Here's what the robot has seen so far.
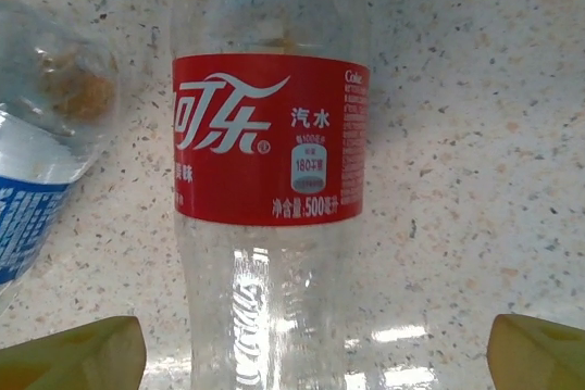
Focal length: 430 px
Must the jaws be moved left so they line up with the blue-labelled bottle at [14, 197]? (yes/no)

yes

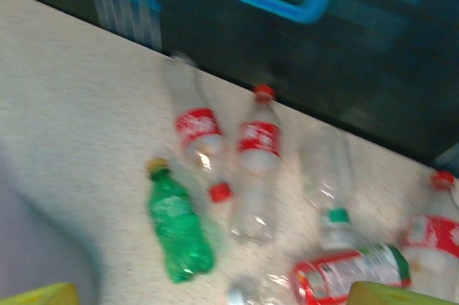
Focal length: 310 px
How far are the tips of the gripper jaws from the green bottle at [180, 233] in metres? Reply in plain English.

Straight-line range from the fingertips to the green bottle at [180, 233]: 0.277 m.

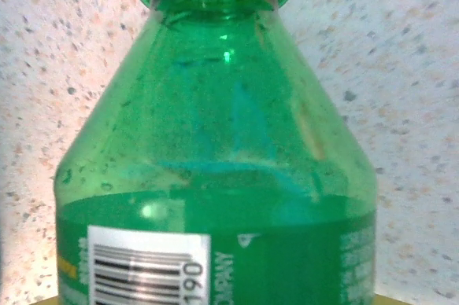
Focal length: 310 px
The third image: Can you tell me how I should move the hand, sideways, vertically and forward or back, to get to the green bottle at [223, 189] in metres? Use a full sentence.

Measured from the fingertips in the gripper frame, the green bottle at [223, 189] lies 0.001 m right, 0.051 m up and 0.027 m back.

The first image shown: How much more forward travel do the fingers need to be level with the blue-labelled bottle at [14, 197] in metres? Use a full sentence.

Ignoring sideways offset, the blue-labelled bottle at [14, 197] is ahead of the fingertips along the gripper's pointing direction by 0.045 m.

